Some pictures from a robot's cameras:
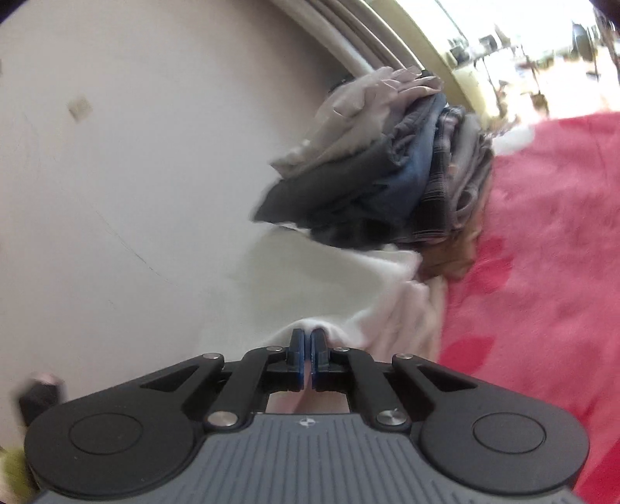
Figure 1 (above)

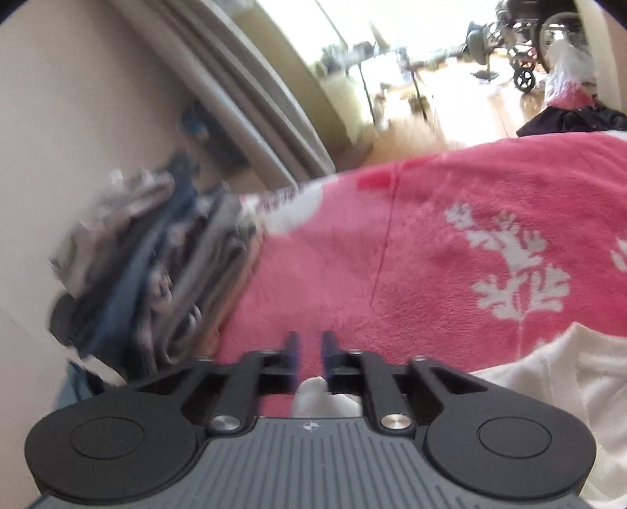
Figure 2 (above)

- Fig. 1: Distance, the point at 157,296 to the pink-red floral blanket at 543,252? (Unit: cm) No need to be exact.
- 107 centimetres
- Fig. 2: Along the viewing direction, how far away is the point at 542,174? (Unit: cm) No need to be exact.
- 20 centimetres
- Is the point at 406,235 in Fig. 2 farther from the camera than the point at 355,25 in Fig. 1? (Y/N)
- N
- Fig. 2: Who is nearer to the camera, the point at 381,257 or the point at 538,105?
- the point at 381,257
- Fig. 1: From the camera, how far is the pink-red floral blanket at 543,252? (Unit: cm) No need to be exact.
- 18 centimetres
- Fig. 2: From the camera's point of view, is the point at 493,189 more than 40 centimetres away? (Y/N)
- N
